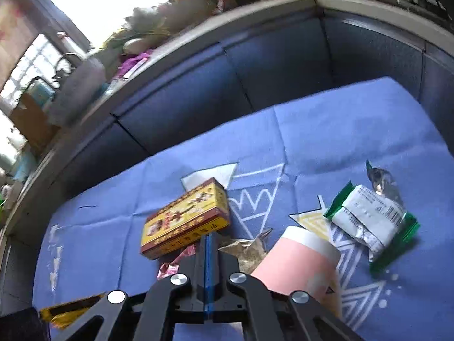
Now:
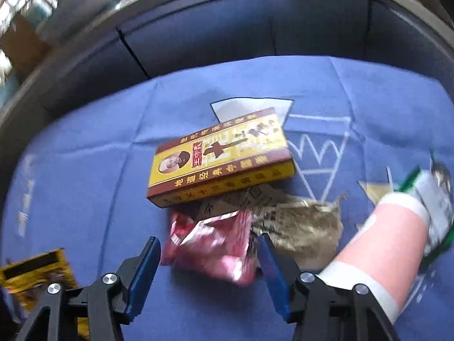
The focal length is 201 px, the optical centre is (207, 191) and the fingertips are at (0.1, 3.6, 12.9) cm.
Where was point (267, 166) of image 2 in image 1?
[204, 223]
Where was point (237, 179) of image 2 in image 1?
[190, 234]
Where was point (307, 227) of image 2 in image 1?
[242, 260]
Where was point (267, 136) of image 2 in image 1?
[206, 201]
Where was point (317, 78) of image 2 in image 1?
[259, 134]
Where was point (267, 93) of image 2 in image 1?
[220, 161]
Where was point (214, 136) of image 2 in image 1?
[177, 206]
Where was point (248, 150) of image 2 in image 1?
[193, 213]
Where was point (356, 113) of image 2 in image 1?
[290, 157]
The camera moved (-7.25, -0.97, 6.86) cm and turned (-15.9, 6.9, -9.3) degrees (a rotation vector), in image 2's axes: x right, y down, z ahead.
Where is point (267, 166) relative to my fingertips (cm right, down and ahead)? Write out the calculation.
In image 1: (204, 223)
Lens distortion: small
Without the rotation = (204, 223) rotated by (15.9, -6.9, 9.3) degrees = (179, 164)
Shift in x = 179 − 267 = -88 px
Pixels from centre = 179 − 207 = -28 px
Depth = (focal length × move right − pixels from centre × move ahead) ÷ shift = (201 × (-7.25) − (-28) × 6.86) ÷ (-88) = (-1457.25 − (-192.08)) ÷ (-88) = -1265.17 ÷ (-88) = 14.4 cm
Right of the camera ≈ 4.5 cm
Down from the camera ≈ -1.8 cm
Offset = (right, down, depth) − fingertips = (4.5, -1.8, 14.4) − (0.1, 3.6, 12.9) = (4.4, -5.4, 1.5) cm
Between the fingers? no
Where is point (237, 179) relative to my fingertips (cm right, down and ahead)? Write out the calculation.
In image 1: (190, 234)
Lens distortion: small
Without the rotation = (190, 234) rotated by (15.9, -6.9, 9.3) degrees = (163, 173)
Shift in x = 163 − 237 = -74 px
Pixels from centre = 163 − 207 = -44 px
Depth = (focal length × move right − pixels from centre × move ahead) ÷ shift = (201 × (-7.25) − (-44) × 6.86) ÷ (-74) = (-1457.25 − (-301.84)) ÷ (-74) = -1155.41 ÷ (-74) = 15.6 cm
Right of the camera = (x − centre x) × depth ÷ focal length = (237 − 207) × 15.6 ÷ 201 = 2.3 cm
Down from the camera = (y − centre y) × depth ÷ focal length = (179 − 191) × 15.6 ÷ 201 = -0.9 cm
Offset = (right, down, depth) − fingertips = (2.3, -0.9, 15.6) − (0.1, 3.6, 12.9) = (2.2, -4.5, 2.7) cm
Between the fingers? no
